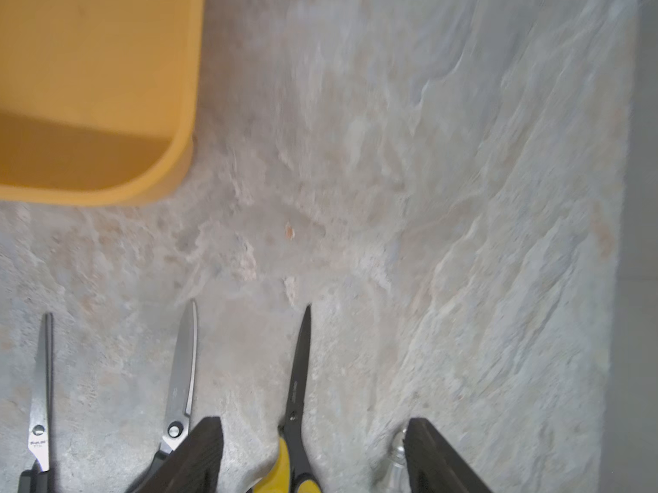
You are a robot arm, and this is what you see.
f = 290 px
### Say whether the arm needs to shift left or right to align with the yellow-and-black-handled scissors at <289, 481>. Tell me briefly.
My answer: left.

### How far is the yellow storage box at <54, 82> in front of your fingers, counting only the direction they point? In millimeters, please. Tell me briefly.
Approximately 154 mm.

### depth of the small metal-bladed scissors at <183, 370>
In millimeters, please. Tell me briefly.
Approximately 207 mm.

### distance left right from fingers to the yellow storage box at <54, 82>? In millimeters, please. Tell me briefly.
Maybe 172 mm to the left.

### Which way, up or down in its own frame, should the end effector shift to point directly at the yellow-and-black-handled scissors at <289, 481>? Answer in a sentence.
Go down.

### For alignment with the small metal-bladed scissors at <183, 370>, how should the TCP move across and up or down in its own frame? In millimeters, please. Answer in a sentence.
Go 95 mm to the left and 69 mm down.

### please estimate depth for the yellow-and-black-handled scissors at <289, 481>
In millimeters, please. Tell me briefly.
219 mm or so.

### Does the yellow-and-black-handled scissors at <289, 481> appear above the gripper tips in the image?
No.

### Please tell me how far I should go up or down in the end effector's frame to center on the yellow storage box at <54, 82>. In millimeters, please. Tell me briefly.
About 102 mm up.

